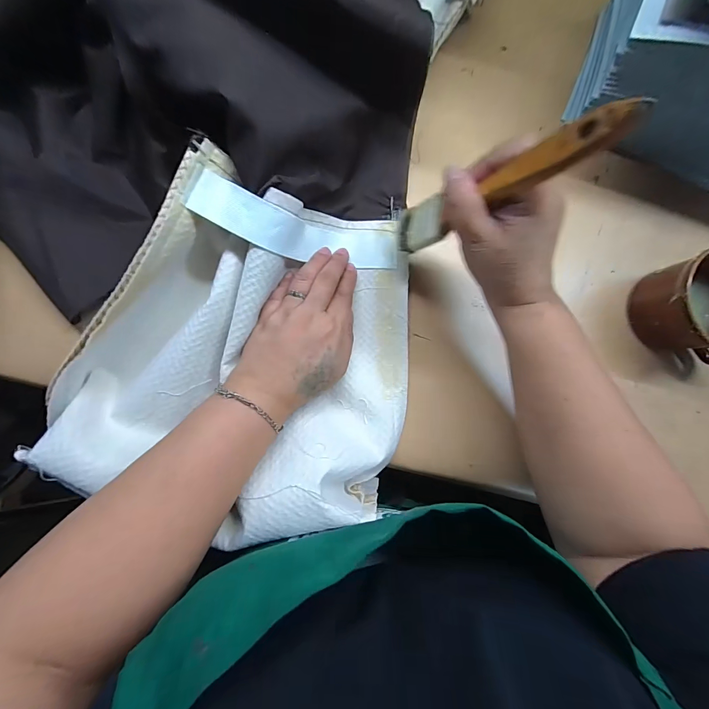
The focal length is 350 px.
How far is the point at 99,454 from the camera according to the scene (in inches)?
10.28

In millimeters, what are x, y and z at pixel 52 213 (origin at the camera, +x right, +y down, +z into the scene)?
(-243, -113, 282)

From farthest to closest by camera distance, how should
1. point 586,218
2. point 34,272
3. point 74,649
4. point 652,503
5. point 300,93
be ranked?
1. point 586,218
2. point 34,272
3. point 300,93
4. point 652,503
5. point 74,649

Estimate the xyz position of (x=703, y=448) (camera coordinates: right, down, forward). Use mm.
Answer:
(335, 90, 336)

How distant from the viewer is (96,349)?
0.285 m

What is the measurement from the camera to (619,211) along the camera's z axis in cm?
34.8

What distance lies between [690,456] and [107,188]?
1.916ft

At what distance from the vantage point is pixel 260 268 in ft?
0.862

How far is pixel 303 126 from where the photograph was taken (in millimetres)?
253

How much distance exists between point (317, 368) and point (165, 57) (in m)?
0.224

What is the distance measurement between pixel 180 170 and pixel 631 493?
354mm

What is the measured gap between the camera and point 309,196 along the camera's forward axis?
0.920 ft

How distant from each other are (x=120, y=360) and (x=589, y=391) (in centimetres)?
35.9

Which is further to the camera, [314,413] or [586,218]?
[586,218]

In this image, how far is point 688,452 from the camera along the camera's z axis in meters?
0.334

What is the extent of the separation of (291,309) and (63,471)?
0.650ft

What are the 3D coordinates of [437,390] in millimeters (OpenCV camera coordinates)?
(78, 34, 330)

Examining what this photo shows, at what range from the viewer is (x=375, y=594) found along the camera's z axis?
0.582 feet

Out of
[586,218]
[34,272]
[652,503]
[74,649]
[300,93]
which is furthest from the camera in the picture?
[586,218]

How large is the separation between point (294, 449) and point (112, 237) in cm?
24.0

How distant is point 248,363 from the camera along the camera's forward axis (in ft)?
0.878

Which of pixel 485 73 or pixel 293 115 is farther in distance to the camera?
pixel 485 73

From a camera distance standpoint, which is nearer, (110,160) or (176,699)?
(176,699)
